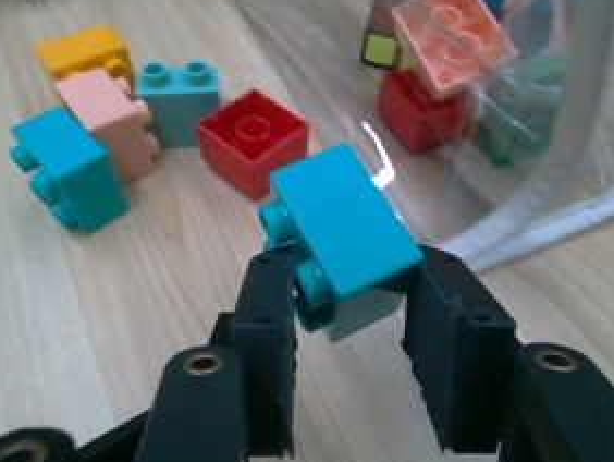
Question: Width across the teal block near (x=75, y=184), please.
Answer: Something like 1.1 inches.

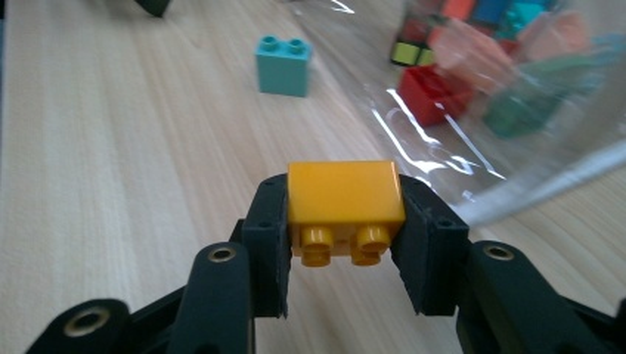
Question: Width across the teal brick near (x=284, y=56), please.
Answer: Something like 1.2 inches.

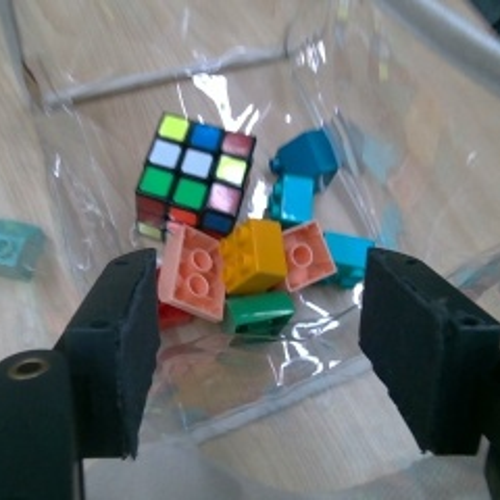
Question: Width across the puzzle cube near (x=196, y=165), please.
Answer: Something like 2.1 inches.

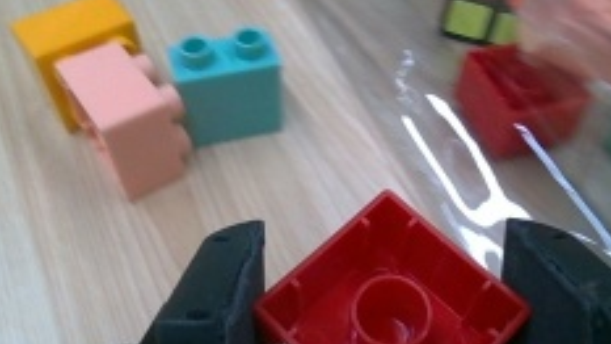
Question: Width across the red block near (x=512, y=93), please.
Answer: Something like 1.6 inches.

